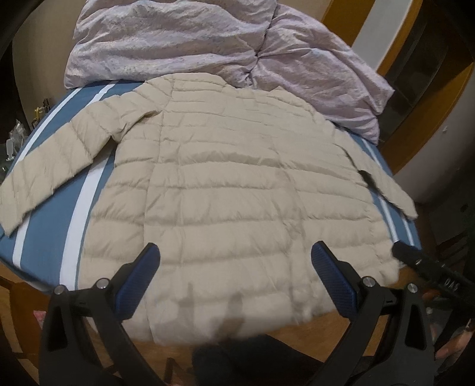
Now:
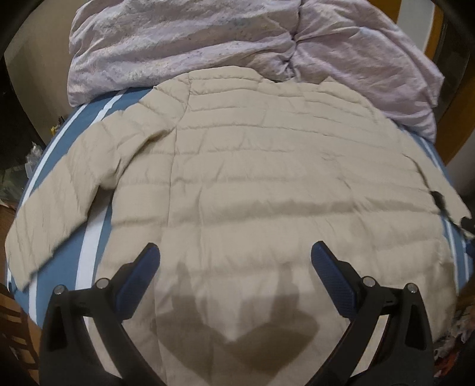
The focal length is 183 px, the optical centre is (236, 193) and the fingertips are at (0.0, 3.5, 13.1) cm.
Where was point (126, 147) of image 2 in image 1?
[128, 117]
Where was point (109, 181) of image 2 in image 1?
[117, 135]
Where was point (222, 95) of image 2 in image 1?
[196, 93]
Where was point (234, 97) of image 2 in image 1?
[204, 95]
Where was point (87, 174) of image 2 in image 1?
[98, 130]
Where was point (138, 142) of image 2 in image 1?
[137, 115]
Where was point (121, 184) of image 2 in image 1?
[125, 139]
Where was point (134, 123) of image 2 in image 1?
[133, 103]
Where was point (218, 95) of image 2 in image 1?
[193, 92]
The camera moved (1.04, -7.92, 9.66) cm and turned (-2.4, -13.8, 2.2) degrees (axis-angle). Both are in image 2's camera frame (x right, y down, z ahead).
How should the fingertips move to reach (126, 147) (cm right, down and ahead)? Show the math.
In image 1: (128, 117)
Lens distortion: too large to triangulate
Depth: about 18.7 cm
Right of the camera: about -13.4 cm
Down from the camera: about -5.6 cm
From the fingertips = (right, down, depth) - fingertips = (-13.4, -5.6, 18.7) - (0.0, 3.5, 13.1) = (-13.4, -9.1, 5.6) cm
Between the fingers? no
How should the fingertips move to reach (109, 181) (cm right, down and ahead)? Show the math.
In image 1: (117, 135)
Lens distortion: too large to triangulate
Depth: about 16.5 cm
Right of the camera: about -13.9 cm
Down from the camera: about -1.3 cm
From the fingertips = (right, down, depth) - fingertips = (-13.9, -1.3, 16.5) - (0.0, 3.5, 13.1) = (-13.9, -4.8, 3.4) cm
Between the fingers? no
